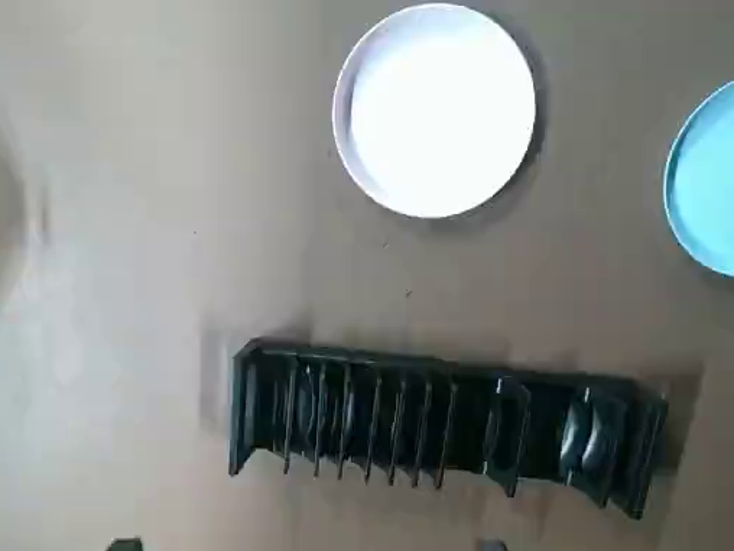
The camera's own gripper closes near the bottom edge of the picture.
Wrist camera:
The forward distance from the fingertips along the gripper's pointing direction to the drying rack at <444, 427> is 15.7 inches.
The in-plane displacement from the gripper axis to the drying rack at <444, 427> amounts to 4.2 inches right and 2.7 inches down.
